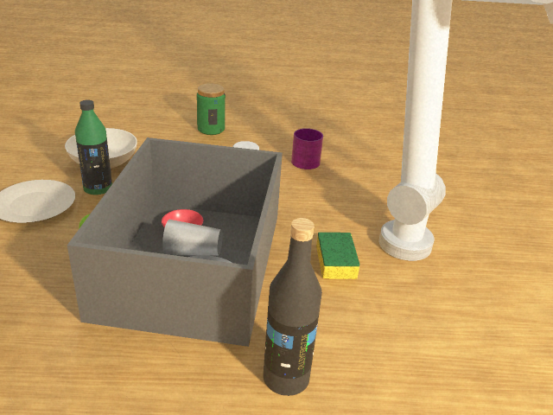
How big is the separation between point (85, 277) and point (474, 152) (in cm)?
118.5

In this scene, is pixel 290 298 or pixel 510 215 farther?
pixel 510 215

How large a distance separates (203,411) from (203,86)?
3.280 ft

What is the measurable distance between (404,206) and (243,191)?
356 millimetres

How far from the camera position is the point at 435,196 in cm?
111.5

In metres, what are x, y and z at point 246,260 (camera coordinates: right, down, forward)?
(-0.062, 0.109, 1.134)

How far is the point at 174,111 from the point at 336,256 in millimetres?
879

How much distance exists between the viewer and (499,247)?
48.60 inches

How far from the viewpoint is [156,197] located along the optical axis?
1.277 meters

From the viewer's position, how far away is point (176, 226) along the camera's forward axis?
1079mm

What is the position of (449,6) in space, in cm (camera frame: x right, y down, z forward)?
(29.6, -34.4, 95.0)

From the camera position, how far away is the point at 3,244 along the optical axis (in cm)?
113.2

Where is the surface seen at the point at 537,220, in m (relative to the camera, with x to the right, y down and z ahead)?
(0.627, 0.032, 1.337)

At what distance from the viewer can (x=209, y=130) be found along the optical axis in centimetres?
160.3

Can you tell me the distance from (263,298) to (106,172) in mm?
523

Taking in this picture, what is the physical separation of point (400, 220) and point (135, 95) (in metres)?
1.084

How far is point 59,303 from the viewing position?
1000 mm

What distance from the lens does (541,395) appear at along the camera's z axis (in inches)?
35.37

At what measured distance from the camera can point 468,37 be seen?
2.677 m
